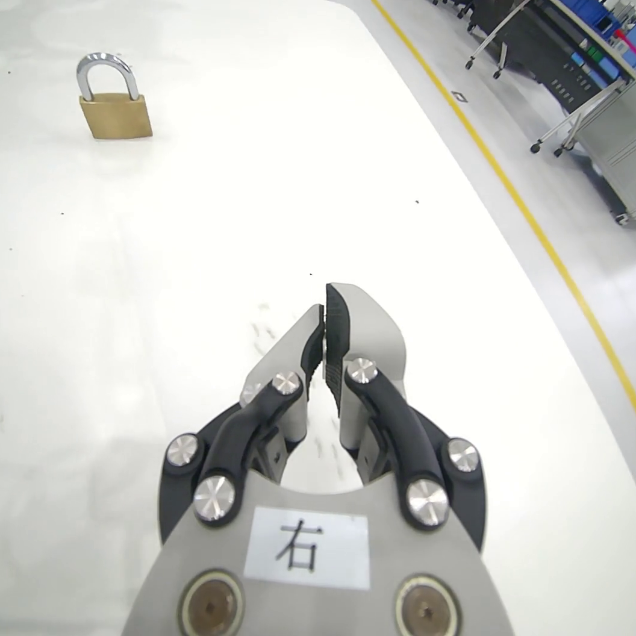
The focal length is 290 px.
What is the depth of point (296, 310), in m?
0.206
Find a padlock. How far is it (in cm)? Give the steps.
Pixel: (115, 107)
Endpoints: (101, 52), (120, 139)
Span in pixels = sqrt((120 - 101)^2 + (139 - 52)^2) = 89 px
Actual span ≈ 6.1 cm
Depth = focal length * actual span / span in pixels = 290 * 6.1 / 89 = 19.9 cm
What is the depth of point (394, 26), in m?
2.363
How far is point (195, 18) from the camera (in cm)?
31.9
